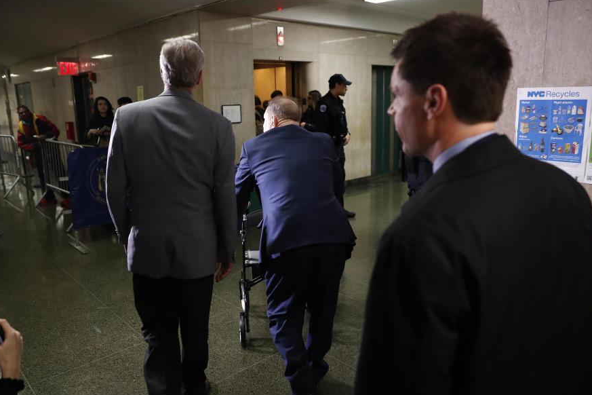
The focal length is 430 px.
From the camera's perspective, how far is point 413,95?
0.92m

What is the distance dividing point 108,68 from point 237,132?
370 centimetres

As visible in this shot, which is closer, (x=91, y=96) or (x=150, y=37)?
(x=150, y=37)

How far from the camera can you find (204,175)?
2142 mm

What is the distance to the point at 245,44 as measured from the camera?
22.6 ft

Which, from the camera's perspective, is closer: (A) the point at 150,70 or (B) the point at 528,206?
(B) the point at 528,206

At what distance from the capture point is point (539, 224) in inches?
34.8

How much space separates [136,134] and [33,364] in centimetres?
202

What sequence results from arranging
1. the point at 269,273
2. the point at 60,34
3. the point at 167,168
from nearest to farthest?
1. the point at 167,168
2. the point at 269,273
3. the point at 60,34

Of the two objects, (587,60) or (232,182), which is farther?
(587,60)

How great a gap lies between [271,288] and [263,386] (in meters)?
0.69

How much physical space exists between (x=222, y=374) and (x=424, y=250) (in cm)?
243

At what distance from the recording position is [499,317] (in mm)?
847

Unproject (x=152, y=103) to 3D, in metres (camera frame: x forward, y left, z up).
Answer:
(2.06, 0.68, 0.44)

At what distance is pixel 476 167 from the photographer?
0.86 meters

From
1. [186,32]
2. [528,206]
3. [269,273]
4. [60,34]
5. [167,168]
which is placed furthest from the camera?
[60,34]

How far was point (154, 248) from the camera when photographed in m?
2.11

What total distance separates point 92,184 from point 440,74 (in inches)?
207

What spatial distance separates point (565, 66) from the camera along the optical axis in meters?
2.89

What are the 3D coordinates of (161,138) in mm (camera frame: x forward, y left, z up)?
(2051, 633, 276)

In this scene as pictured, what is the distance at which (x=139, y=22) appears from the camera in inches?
290

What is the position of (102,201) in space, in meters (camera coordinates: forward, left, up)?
(5.43, 2.42, -0.05)

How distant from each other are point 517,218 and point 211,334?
292 centimetres
